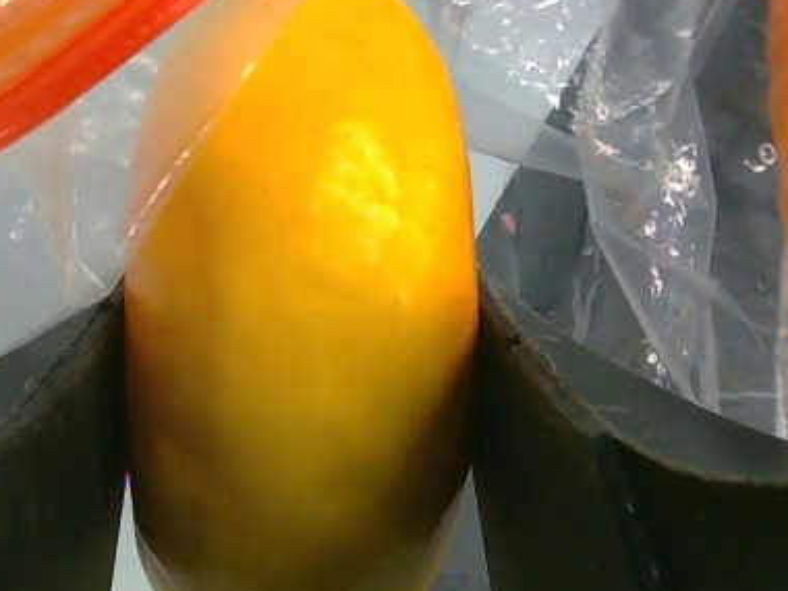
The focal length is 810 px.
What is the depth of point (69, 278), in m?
0.218
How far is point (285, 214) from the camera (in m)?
0.093
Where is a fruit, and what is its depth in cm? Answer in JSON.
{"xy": [303, 266], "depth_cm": 9.2}
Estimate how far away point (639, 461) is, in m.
0.066
